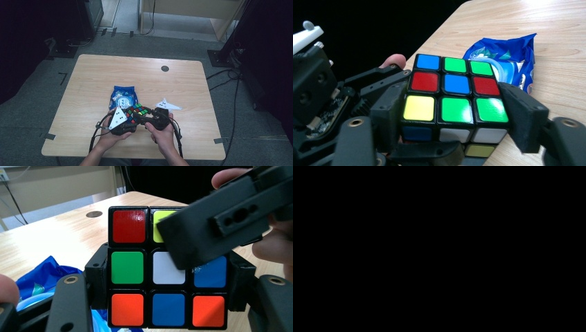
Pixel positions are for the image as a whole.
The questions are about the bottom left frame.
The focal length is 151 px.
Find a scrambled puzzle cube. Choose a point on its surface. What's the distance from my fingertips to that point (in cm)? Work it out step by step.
Where the fingertips would meet: at (159, 251), depth ≈ 11.2 cm
Scrambled puzzle cube: at (166, 269), depth ≈ 7.2 cm
Forward = object depth - fingertip depth = 7.2 - 11.2 = -4.0 cm
Right of the fingertips ≈ 0.0 cm
Down from the fingertips ≈ 0.8 cm
Total distance = √(forward² + right² + down²) = √((-4.0)² + 0.0² + 0.8²) = 4.1 cm
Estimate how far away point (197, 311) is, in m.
0.071
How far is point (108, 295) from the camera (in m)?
0.073
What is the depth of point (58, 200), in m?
1.465
